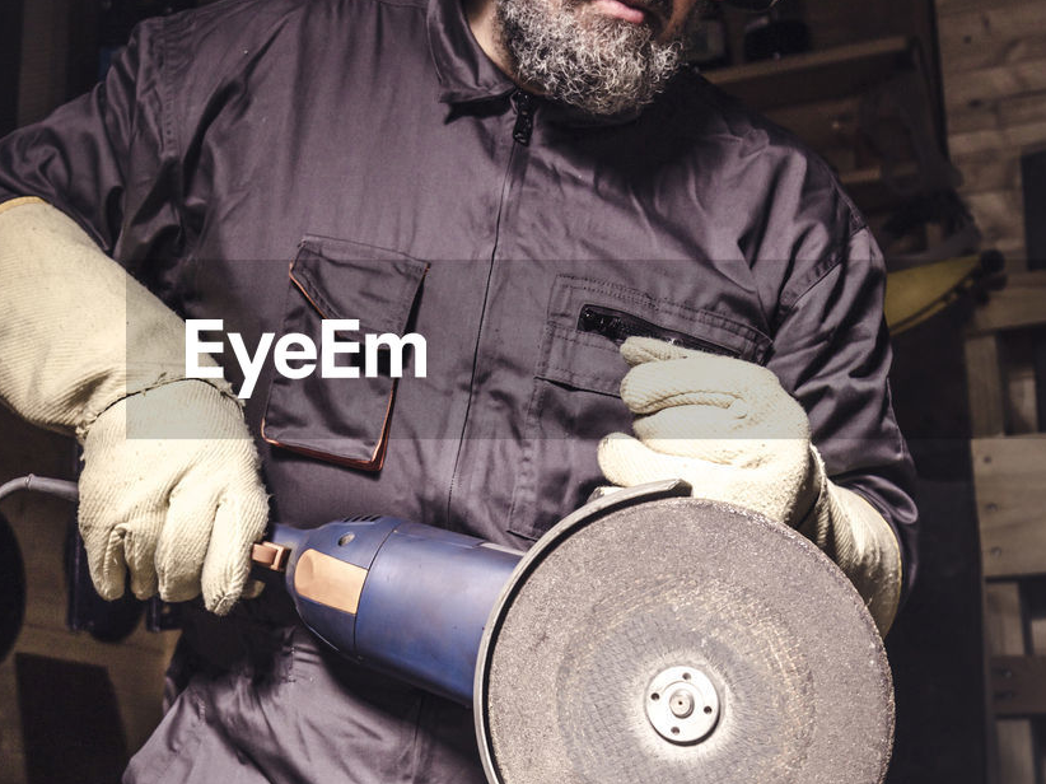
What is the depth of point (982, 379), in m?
2.682
